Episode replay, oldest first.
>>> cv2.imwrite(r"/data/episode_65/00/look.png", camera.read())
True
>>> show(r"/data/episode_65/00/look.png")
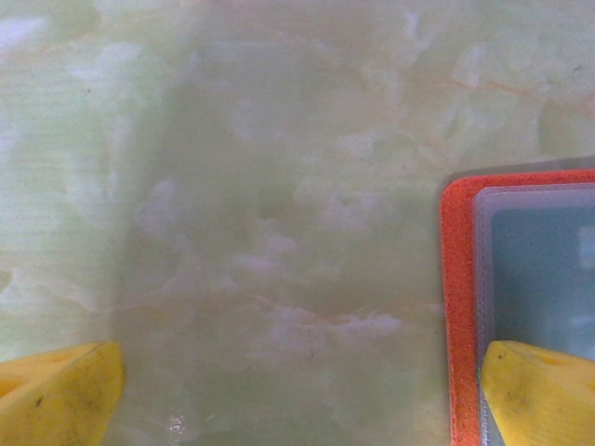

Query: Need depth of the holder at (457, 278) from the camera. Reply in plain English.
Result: The camera sees the holder at (457, 278) at a depth of 98 millimeters.
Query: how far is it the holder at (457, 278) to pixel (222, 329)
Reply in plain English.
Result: From the holder at (457, 278) to pixel (222, 329) it is 64 millimeters.
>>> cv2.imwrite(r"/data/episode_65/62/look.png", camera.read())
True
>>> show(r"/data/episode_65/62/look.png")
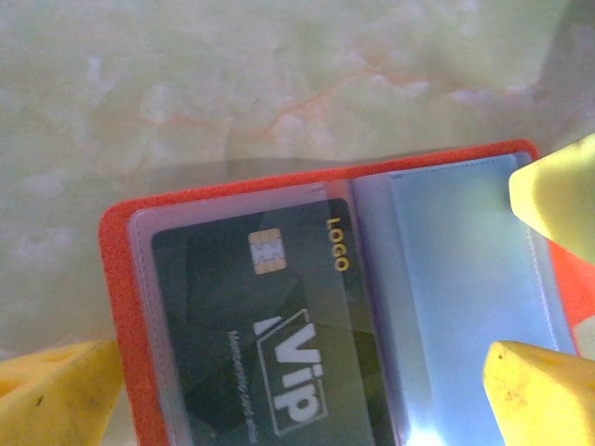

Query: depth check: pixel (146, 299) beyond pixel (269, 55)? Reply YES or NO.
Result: NO.
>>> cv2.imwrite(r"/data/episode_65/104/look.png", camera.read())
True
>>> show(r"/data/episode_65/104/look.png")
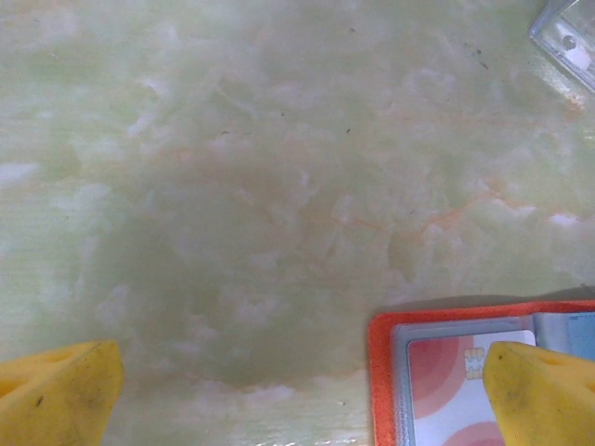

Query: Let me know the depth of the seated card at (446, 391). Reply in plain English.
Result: Relative to the camera, the seated card at (446, 391) sits at a depth of 137 millimeters.
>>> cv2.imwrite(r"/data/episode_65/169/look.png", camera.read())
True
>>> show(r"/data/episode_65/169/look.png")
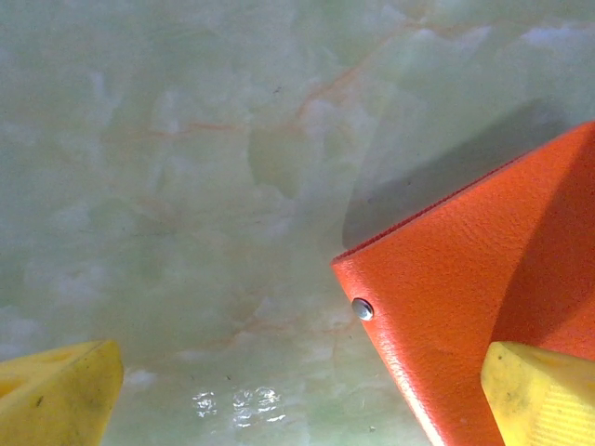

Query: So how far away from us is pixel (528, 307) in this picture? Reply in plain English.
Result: From where the picture was taken, pixel (528, 307) is about 90 millimeters away.
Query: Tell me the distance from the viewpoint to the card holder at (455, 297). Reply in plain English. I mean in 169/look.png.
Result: The depth of the card holder at (455, 297) is 90 millimeters.
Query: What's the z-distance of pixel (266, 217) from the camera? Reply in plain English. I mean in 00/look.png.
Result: Pixel (266, 217) is at a depth of 97 millimeters.
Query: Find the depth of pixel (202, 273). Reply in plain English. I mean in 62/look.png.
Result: Pixel (202, 273) is at a depth of 91 millimeters.
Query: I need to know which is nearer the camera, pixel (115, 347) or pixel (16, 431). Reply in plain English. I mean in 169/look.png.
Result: Of the two, pixel (115, 347) and pixel (16, 431), the one nearest the camera is pixel (16, 431).
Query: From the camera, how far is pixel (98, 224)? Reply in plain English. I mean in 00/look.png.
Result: The photo places pixel (98, 224) at a depth of 95 millimeters.
